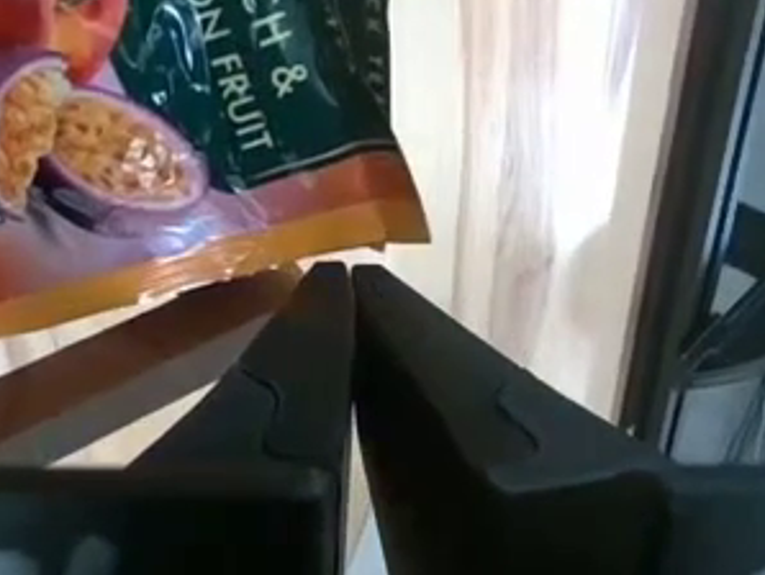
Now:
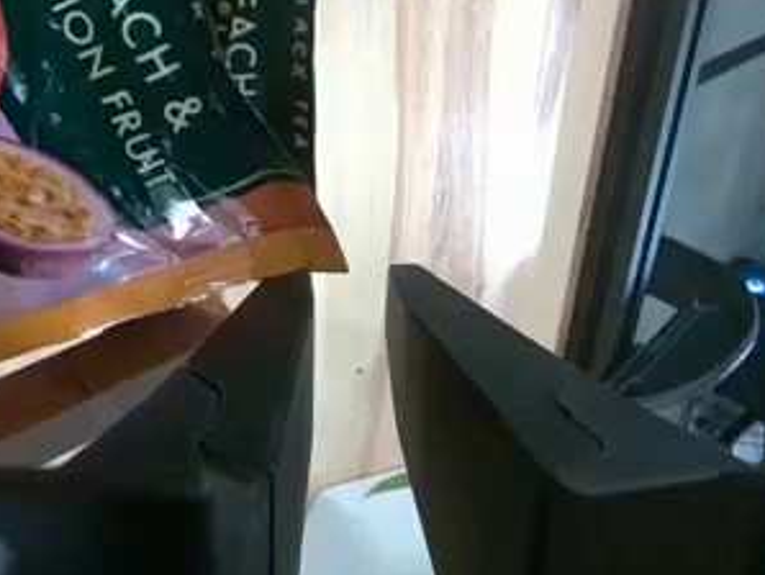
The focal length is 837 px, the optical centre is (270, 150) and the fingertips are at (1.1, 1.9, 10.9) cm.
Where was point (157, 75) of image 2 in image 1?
[270, 41]
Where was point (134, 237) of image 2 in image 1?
[223, 199]
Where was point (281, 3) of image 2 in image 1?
out of view
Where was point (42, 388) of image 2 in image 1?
[120, 350]
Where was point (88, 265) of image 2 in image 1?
[173, 225]
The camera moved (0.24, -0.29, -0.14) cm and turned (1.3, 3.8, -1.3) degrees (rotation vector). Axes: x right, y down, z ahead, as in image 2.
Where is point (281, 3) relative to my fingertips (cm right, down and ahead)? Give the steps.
Same point in image 1: out of view, so can't triangulate
Depth by eye ≈ 10.2 cm
Right of the camera = (x - centre x) × depth / focal length = (281 - 270) × 10.2 / 837 = 0.1 cm
Down from the camera = (y - centre y) × depth / focal length = (3 - 150) × 10.2 / 837 = -1.8 cm
Offset = (right, down, depth) - fingertips = (0.1, -1.8, 10.2) - (1.1, 1.9, 10.9) = (-1.0, -3.7, -0.7) cm
Between the fingers? no
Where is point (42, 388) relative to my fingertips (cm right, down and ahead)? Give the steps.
Same point in image 1: (120, 350)
Lens distortion: small
With the camera's turn undone = (120, 350) rotated by (-1.3, -3.8, 1.3) degrees = (56, 369)
Shift in y = 369 - 388 = -19 px
Pixels from centre = 369 - 150 = 219 px
Depth = (focal length × move down - pixels from centre × move ahead) / shift = (837 × (-0.29) - 219 × (-0.14)) / (-19) = (-242.73 - (-30.66)) / (-19) = -212.07 / (-19) = 11.2 cm
Right of the camera = (x - centre x) × depth / focal length = (42 - 270) × 11.2 / 837 = -3.1 cm
Down from the camera = (y - centre y) × depth / focal length = (388 - 150) × 11.2 / 837 = 3.2 cm
Offset = (right, down, depth) - fingertips = (-3.1, 3.2, 11.2) - (1.1, 1.9, 10.9) = (-4.2, 1.3, 0.3) cm
Between the fingers? maybe
